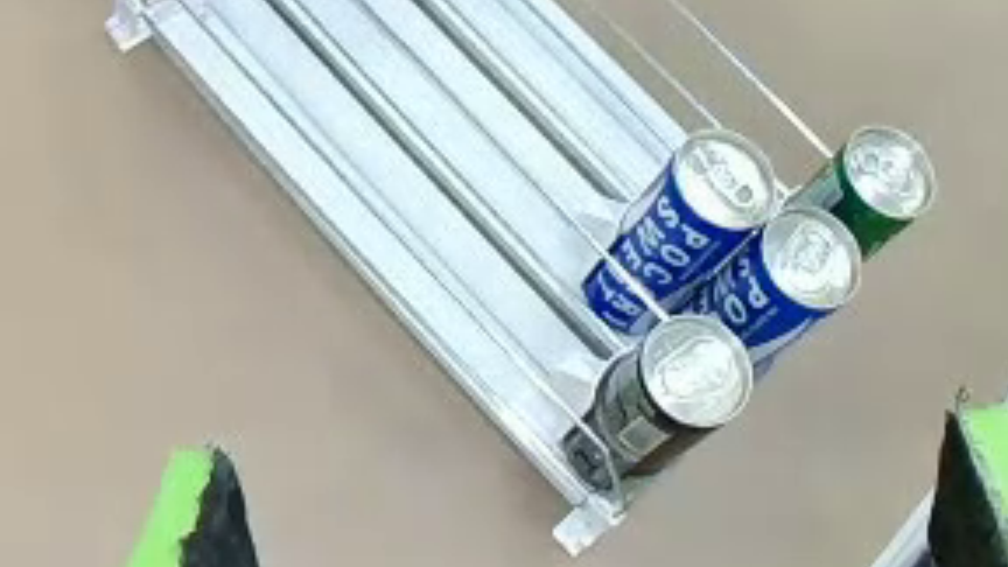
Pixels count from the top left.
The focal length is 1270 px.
The width across the black-and-blue aluminium Pepsi can seen at (712, 197) works out to 4.8 centimeters.
The camera is separated from the black-and-blue aluminium Pepsi can seen at (712, 197) by 56.7 centimeters.
